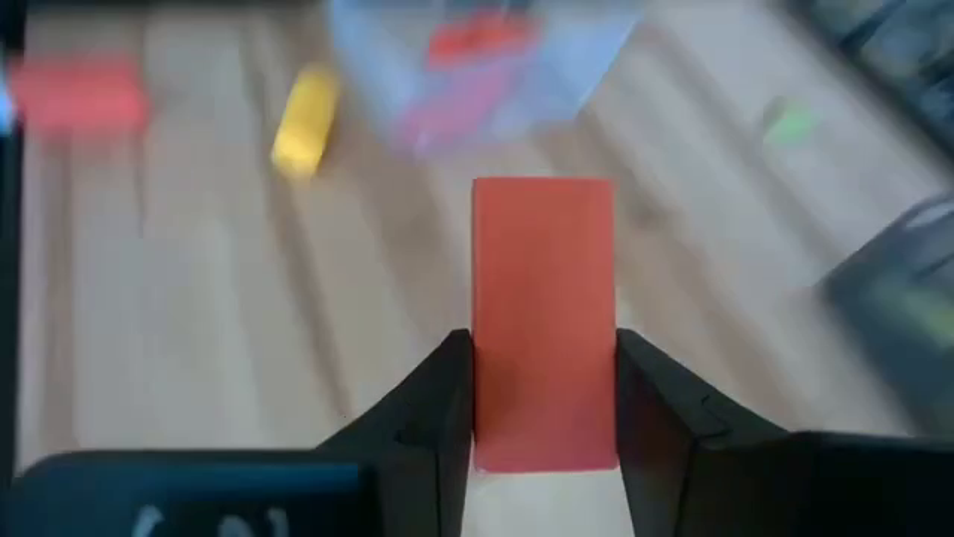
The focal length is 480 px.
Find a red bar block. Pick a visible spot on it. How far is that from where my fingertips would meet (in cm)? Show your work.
Where the fingertips would meet: pixel (529, 353), depth ~ 10.9 cm
Red bar block: pixel (544, 300), depth ~ 10.1 cm
Forward = object depth - fingertip depth = 10.1 - 10.9 = -0.8 cm
Right of the fingertips ~ 0.3 cm
Down from the fingertips ~ -1.2 cm
Total distance = sqrt(forward**2 + right**2 + down**2) = sqrt((-0.8)**2 + 0.3**2 + (-1.2)**2) = 1.5 cm
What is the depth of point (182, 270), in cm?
26.6
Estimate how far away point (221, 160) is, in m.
0.306
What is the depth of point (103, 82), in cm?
28.6
